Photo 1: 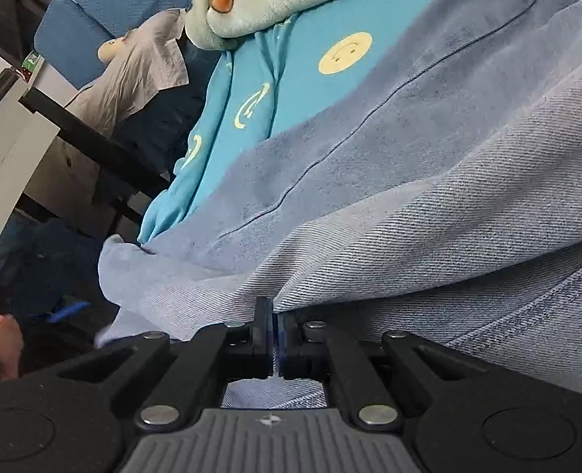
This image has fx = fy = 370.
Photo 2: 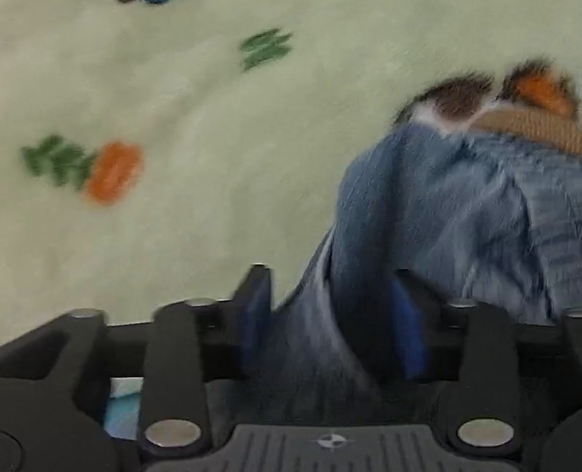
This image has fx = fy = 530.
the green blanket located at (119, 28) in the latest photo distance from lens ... 320 millimetres
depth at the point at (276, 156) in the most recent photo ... 236 millimetres
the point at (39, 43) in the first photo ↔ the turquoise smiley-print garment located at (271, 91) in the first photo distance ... 1296 millimetres
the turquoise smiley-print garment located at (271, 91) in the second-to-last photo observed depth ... 381 millimetres
